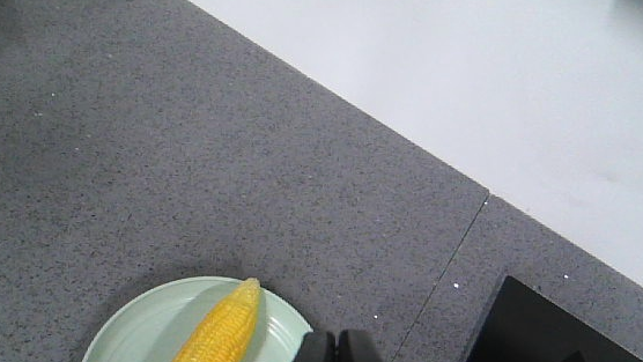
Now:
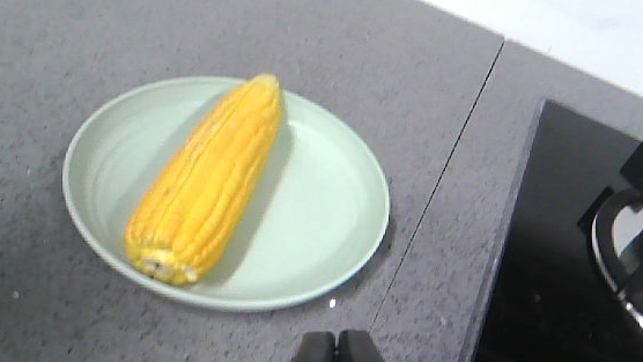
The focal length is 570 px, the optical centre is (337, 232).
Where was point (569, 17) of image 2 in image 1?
[550, 187]
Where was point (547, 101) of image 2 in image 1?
[507, 277]
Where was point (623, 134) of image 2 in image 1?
[571, 315]
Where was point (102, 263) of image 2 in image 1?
out of view
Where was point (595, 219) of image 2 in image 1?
out of view
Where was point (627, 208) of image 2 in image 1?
out of view
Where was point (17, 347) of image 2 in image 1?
out of view
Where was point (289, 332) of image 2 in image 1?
out of view
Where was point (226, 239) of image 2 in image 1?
out of view
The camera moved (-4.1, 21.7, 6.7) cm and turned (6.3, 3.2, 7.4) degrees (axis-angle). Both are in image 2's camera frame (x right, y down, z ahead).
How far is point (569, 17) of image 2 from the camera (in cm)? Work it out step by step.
Match in image 1: (550, 187)
Lens distortion: small
With the camera's turn undone = (550, 187) rotated by (-6.3, -3.2, -7.4) degrees = (510, 225)
Disparity in y = 225 - 17 = 208 px
Pixels from centre = 225 - 232 = -7 px
Depth = (focal length * move down - pixels from centre * move ahead) / disparity = (570 * 21.7 - (-7) * 6.7) / 208 = (12369 - (-46.9)) / 208 = 12415.9 / 208 = 59.7 cm
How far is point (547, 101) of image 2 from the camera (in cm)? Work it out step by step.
Match in image 1: (507, 277)
Lens distortion: small
With the camera's turn undone = (507, 277) rotated by (-6.3, -3.2, -7.4) degrees = (483, 319)
Disparity in y = 319 - 101 = 218 px
Pixels from centre = 319 - 232 = 87 px
Depth = (focal length * move down - pixels from centre * move ahead) / disparity = (570 * 21.7 - 87 * 6.7) / 218 = (12369 - 582.9) / 218 = 11786.1 / 218 = 54.1 cm
